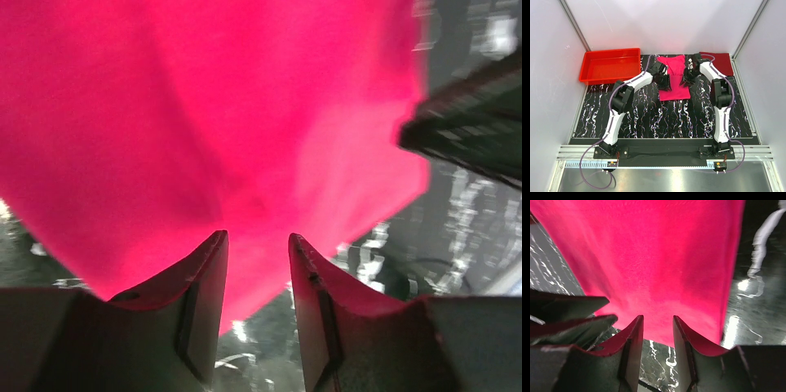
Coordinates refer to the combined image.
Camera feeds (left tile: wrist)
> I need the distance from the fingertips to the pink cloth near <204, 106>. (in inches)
2.5 inches
